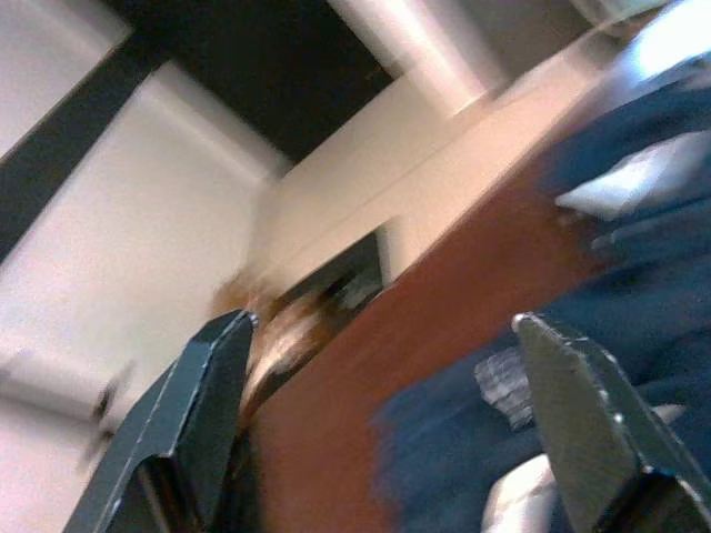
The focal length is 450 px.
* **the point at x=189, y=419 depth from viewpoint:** 2.8 inches
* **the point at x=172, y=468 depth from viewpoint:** 2.6 inches
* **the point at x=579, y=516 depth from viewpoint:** 3.1 inches
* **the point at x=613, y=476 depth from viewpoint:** 2.8 inches
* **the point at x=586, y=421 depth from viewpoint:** 3.1 inches
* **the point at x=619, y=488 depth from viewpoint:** 2.7 inches
